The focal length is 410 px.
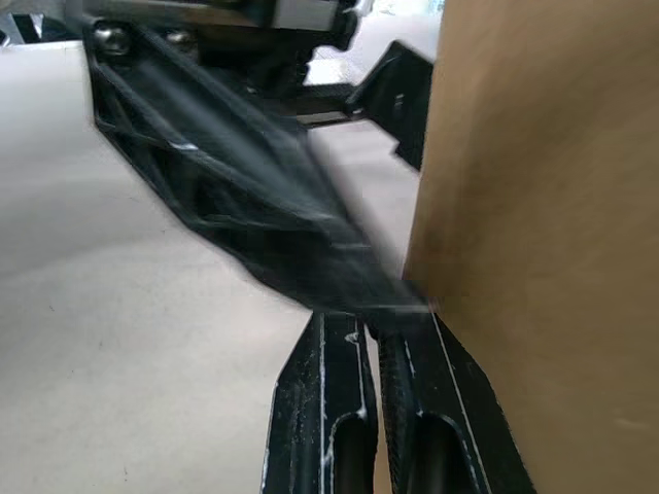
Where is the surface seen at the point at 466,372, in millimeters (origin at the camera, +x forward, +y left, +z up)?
(67, -24, -21)

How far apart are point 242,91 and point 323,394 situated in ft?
0.173

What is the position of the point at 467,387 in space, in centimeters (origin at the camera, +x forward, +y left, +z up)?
(6.4, -2.3, -2.3)

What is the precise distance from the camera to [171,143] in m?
0.066

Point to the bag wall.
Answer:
[546,205]

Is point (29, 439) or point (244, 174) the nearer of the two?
point (244, 174)

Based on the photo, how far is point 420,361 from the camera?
0.067 metres

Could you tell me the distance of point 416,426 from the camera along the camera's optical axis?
6.1cm

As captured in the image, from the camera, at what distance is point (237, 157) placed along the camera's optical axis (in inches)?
2.51

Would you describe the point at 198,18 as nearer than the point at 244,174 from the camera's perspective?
No

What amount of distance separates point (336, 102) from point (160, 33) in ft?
0.260

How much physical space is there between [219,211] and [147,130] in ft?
0.064

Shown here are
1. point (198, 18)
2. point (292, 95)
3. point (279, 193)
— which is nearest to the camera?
point (279, 193)

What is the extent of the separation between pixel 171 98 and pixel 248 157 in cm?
2.0

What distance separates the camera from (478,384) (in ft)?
0.215

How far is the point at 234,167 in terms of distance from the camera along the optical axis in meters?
0.063

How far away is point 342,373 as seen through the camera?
66 mm

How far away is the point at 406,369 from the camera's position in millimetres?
66
